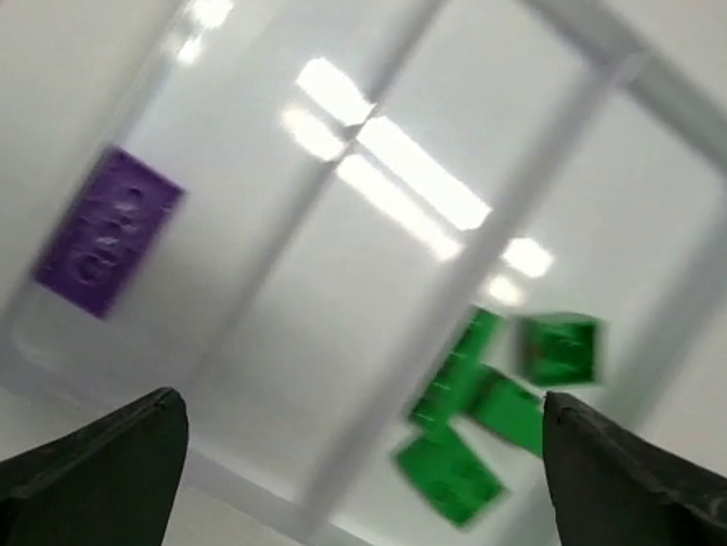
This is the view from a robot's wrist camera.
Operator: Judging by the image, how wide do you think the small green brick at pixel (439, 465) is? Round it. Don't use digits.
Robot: Three centimetres
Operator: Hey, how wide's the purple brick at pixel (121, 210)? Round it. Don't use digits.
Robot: Three centimetres
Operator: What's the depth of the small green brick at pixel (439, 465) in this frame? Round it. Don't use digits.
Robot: Thirty-one centimetres
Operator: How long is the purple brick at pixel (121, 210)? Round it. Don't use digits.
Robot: Six centimetres
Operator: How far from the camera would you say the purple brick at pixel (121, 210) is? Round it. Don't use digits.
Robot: Twenty-six centimetres
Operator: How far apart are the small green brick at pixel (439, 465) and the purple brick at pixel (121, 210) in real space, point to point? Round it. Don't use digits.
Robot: Eighteen centimetres
